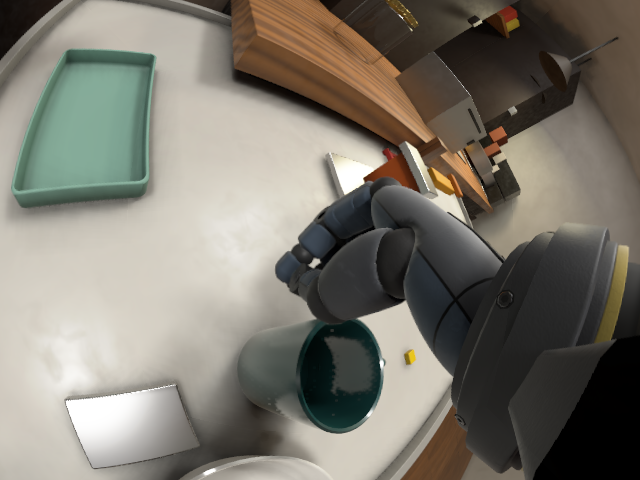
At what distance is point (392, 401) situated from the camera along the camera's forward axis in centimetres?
31.5

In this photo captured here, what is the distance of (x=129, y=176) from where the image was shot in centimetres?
18.4

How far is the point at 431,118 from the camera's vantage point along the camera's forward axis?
826mm

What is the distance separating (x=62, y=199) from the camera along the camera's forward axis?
0.12m

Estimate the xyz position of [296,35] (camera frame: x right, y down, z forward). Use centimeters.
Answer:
(-4.5, -38.8, 35.3)

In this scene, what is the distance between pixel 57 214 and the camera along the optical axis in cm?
12.5

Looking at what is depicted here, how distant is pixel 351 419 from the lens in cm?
15.2

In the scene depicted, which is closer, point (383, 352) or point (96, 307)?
point (96, 307)

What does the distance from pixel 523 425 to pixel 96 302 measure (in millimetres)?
236

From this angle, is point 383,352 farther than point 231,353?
Yes

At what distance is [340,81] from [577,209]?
307.0cm

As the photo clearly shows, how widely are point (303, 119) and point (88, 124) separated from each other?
0.36 m

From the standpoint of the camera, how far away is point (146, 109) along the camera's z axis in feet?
0.64

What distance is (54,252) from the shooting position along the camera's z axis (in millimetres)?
117

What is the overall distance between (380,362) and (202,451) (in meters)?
0.18

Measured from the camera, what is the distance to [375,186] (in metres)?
0.11

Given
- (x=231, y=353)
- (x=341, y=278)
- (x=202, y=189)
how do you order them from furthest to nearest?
(x=202, y=189)
(x=231, y=353)
(x=341, y=278)

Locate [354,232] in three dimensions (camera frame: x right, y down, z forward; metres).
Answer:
(0.019, -0.004, 0.133)

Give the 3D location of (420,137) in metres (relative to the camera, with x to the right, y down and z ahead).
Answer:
(0.297, -0.303, 0.644)

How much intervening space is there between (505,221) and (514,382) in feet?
10.30

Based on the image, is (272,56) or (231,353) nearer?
(231,353)

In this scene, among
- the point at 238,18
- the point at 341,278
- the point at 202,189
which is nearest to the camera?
the point at 341,278

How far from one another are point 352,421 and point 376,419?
0.618ft
